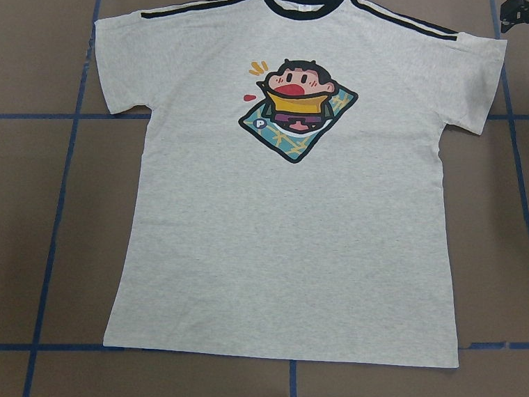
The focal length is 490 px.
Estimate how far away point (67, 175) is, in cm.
85.4
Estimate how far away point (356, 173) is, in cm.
85.6
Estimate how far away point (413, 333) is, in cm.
76.3
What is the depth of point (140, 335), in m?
0.757
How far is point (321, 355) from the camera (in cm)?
75.2
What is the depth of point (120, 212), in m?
0.828
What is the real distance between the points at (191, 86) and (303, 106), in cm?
21.5
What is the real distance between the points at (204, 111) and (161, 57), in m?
0.147
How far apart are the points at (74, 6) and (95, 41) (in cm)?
10.5
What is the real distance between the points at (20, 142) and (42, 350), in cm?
36.6
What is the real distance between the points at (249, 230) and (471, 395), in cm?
42.9
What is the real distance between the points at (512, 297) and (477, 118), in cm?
32.3
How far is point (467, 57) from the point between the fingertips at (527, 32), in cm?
11.3
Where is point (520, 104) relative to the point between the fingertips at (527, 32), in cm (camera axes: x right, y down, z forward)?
0.2, 12.5, 3.4
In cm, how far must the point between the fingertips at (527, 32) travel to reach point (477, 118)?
17.4
